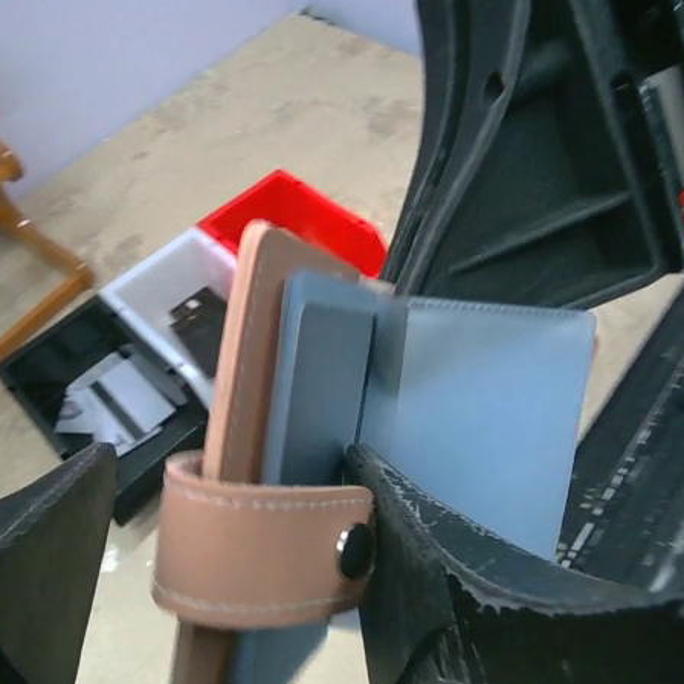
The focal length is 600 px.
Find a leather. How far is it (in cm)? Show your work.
Pixel: (223, 577)
Endpoints: (164, 535), (337, 553)
Apparent size = √((337 − 164)² + (553 − 535)²) = 174 px
Actual size ≈ 3.0 cm
Distance = focal length × actual size ÷ apparent size = 600 × 3.0 ÷ 174 = 10.3 cm
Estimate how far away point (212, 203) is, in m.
0.739
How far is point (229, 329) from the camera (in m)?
0.104
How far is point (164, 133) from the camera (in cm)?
82.6
